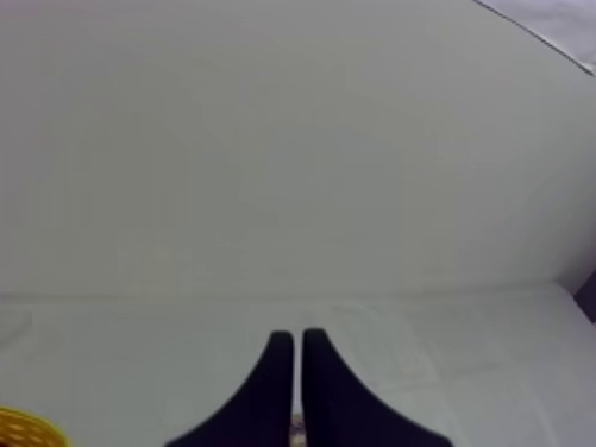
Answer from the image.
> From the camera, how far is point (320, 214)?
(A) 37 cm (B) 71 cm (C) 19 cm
B
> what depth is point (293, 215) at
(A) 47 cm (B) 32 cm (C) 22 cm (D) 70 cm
D
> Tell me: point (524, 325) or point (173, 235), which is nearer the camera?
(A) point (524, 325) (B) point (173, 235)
B
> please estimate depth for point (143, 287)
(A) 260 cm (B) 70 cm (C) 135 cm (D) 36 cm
B
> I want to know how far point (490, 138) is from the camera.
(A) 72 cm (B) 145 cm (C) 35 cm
A
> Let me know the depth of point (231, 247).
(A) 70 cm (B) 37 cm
A
